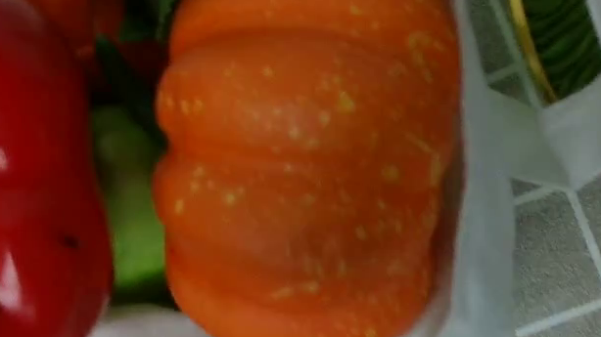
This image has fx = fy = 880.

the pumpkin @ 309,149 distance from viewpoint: 157 mm
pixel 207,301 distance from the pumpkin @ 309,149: 35 mm
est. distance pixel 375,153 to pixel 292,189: 17 mm
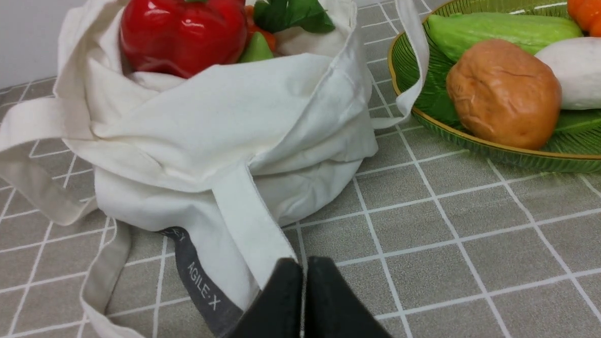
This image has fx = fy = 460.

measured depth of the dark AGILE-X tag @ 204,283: 257 mm
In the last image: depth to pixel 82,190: 375 mm
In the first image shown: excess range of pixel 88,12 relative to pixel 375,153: 39 mm
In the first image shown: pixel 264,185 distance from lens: 158 mm
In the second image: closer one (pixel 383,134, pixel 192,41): pixel 192,41
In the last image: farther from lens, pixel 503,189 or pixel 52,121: pixel 503,189
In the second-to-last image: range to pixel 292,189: 158 mm
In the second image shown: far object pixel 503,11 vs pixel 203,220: pixel 503,11
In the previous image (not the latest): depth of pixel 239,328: 166 mm
